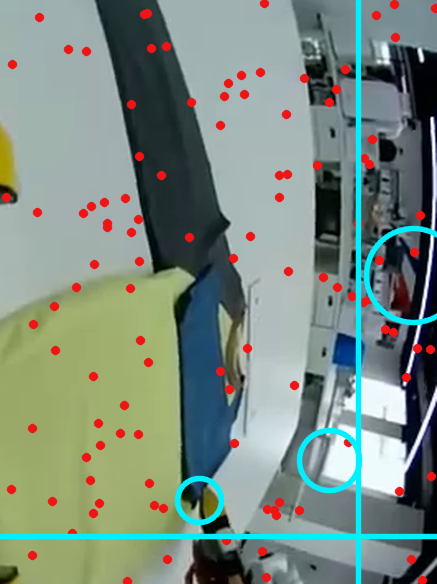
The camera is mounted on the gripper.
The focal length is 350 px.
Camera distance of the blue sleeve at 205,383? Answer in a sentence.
The blue sleeve at 205,383 is at a depth of 0.42 meters.
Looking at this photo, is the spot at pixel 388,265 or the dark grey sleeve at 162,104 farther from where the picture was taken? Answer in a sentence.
Between the dark grey sleeve at 162,104 and the spot at pixel 388,265, the one that lies farther from the camera is the spot at pixel 388,265.
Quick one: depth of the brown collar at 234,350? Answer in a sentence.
The camera is separated from the brown collar at 234,350 by 0.49 meters.
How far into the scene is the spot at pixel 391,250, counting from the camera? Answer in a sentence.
The spot at pixel 391,250 appears at a camera distance of 5.52 meters.
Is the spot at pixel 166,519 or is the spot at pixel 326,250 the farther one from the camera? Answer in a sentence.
Depth comparison of the spot at pixel 166,519 and the spot at pixel 326,250: the farther is the spot at pixel 326,250.
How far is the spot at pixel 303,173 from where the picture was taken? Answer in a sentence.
The spot at pixel 303,173 is at a depth of 0.86 meters.
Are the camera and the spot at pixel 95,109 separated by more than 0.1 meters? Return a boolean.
True
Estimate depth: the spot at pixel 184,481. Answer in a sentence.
Looking through the camera, the spot at pixel 184,481 is about 0.40 meters away.
